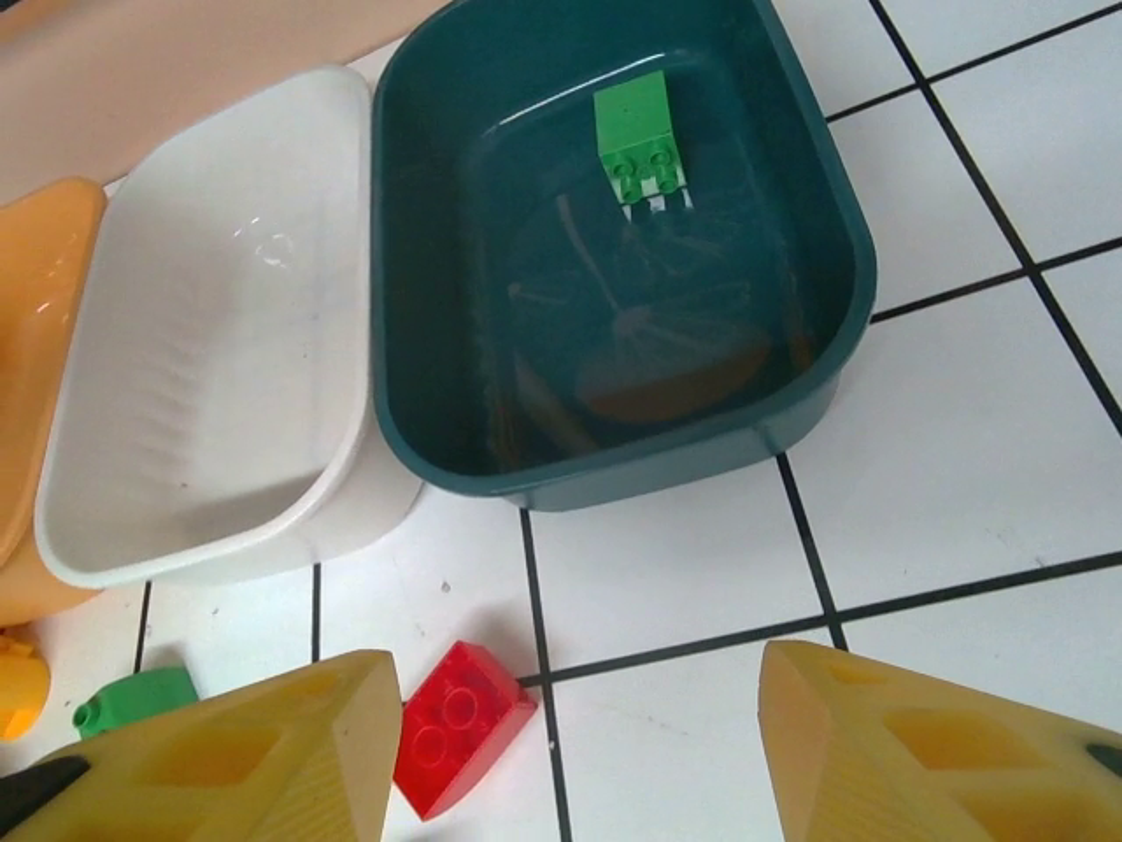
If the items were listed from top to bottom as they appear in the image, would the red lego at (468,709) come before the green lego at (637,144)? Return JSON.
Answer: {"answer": "no"}
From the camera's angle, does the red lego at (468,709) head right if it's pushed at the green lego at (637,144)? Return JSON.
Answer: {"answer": "yes"}
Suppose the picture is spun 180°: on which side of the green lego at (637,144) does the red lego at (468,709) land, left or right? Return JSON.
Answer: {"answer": "right"}
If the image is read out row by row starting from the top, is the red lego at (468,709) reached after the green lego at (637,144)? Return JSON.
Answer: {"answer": "yes"}
